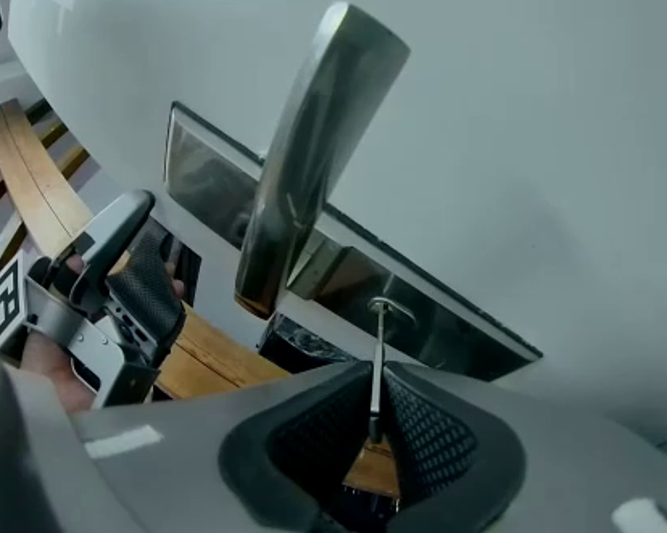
**Question:** What's farther from the viewpoint: the white door near (566,79) or the surface at (166,311)?
**Answer:** the surface at (166,311)

**Question:** camera to the surface at (424,65) distance pls
**Answer:** 0.078 meters

**Question:** Point to a lever handle.
**Answer:** (305,158)

**Question:** Which one is less deep in the scene, the surface at (490,113) or the metal lock plate near (443,319)?
**Answer:** the surface at (490,113)

